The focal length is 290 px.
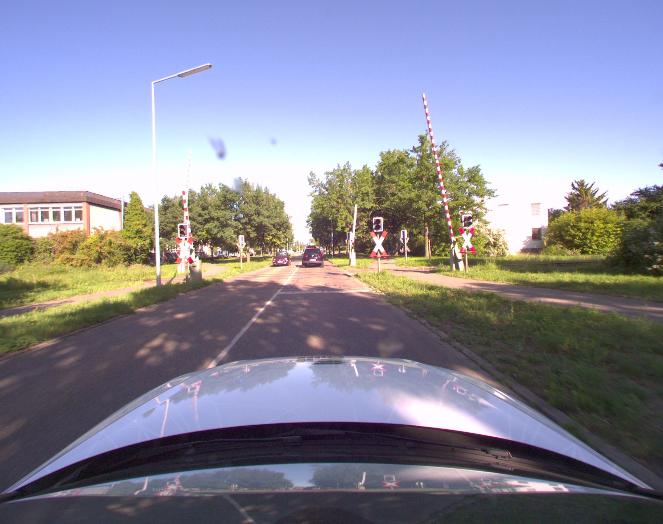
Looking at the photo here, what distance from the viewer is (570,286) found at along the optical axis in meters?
8.95

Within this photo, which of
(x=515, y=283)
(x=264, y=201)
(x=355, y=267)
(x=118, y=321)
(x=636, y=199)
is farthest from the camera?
(x=636, y=199)

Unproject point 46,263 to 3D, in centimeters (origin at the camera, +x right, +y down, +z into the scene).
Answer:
(-2359, 10, 2262)

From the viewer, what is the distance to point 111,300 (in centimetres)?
881

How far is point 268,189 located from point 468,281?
2928 cm

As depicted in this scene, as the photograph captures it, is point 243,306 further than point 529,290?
No

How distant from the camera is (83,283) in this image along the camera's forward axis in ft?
46.9

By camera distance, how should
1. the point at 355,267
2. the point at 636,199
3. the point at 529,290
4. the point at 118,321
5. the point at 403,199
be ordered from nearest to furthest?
1. the point at 118,321
2. the point at 529,290
3. the point at 355,267
4. the point at 403,199
5. the point at 636,199

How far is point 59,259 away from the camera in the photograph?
22724 mm

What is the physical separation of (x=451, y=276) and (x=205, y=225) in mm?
30710

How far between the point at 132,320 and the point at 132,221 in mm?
26335

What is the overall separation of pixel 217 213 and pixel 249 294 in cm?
2676

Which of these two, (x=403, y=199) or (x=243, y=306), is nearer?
(x=243, y=306)

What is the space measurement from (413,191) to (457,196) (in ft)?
12.0

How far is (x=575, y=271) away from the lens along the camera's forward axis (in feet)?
40.4

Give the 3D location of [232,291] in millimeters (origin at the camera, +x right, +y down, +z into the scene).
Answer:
(-3826, 1119, 10947)

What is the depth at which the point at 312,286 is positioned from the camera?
11721mm

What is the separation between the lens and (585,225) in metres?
35.2

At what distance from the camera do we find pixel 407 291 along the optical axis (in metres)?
8.96

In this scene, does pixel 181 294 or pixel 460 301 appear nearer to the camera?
pixel 460 301

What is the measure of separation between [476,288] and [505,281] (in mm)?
2005

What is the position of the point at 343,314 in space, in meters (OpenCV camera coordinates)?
(0.25, 1.18, 6.71)

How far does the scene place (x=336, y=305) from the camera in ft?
25.3
